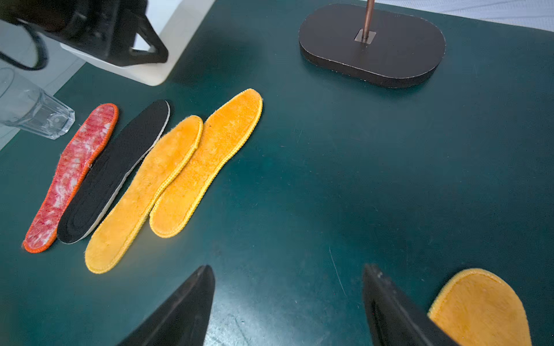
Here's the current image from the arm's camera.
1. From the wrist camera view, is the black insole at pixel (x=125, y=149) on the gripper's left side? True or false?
True
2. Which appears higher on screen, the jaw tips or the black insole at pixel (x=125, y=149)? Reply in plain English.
The black insole at pixel (x=125, y=149) is higher in the image.
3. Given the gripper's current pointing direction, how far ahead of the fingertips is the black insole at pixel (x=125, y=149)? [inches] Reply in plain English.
To be level with the black insole at pixel (x=125, y=149), the gripper must still advance 9.4 in.
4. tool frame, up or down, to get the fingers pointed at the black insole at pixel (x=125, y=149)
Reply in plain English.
For pointing at the black insole at pixel (x=125, y=149), the required vertical shift in the end effector's frame is down.
